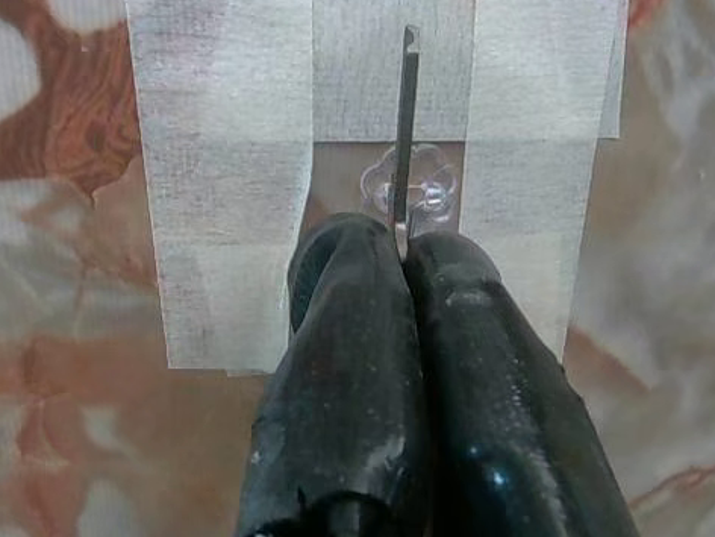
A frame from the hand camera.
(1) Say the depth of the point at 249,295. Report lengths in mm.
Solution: 142
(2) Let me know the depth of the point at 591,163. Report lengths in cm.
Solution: 14.7
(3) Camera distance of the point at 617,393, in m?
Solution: 0.186
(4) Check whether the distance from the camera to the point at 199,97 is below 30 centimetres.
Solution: Yes.
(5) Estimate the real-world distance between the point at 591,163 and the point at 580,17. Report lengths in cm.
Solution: 3.4
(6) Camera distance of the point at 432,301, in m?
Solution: 0.073
